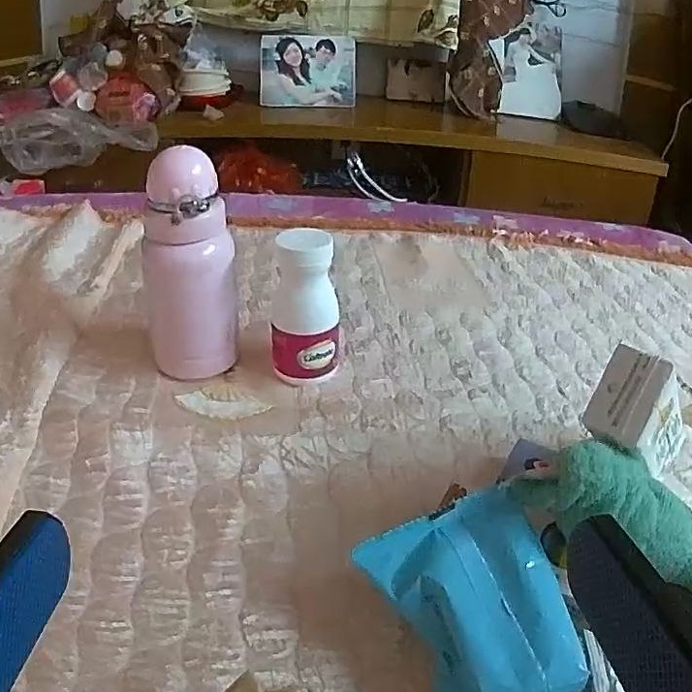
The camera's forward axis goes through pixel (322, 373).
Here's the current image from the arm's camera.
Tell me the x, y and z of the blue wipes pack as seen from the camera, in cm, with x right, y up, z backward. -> (6.5, -11.7, -22.6)
